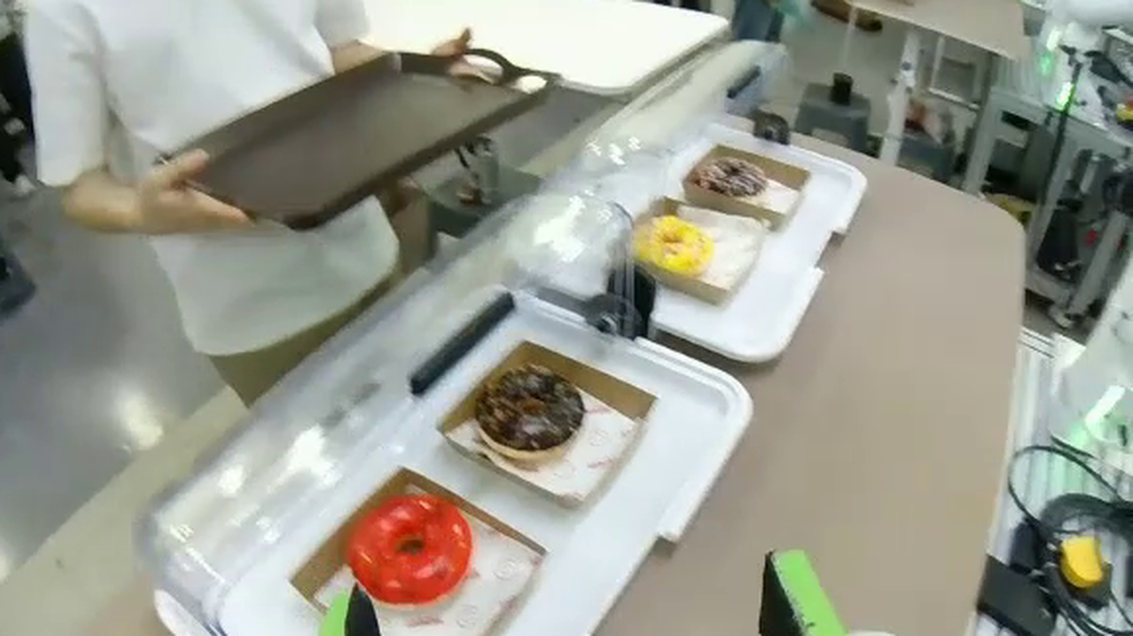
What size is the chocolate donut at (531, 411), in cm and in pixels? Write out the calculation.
Real span ≈ 8.4 cm
Edges: (484, 391), (574, 436)
Span in the image = √((574 − 484)² + (436 − 391)²) = 101 px
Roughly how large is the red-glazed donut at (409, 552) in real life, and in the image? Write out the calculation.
Real span ≈ 9.0 cm
Edges: (347, 550), (470, 550)
Span in the image = 470 − 347 = 123 px
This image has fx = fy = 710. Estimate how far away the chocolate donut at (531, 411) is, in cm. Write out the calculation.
Depth = focal length × real span / span in the image = 710 × 8.4 / 101 = 59.0 cm
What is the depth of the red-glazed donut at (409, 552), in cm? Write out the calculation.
Depth = focal length × real span / span in the image = 710 × 9.0 / 123 = 52.0 cm
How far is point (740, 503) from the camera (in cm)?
55.3
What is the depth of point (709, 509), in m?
0.55
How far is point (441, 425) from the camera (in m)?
0.59
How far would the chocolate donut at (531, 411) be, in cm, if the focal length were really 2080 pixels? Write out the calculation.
Depth = focal length × real span / span in the image = 2080 × 8.4 / 101 = 173.0 cm
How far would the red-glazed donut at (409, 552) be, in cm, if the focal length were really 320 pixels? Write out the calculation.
Depth = focal length × real span / span in the image = 320 × 9.0 / 123 = 23.4 cm
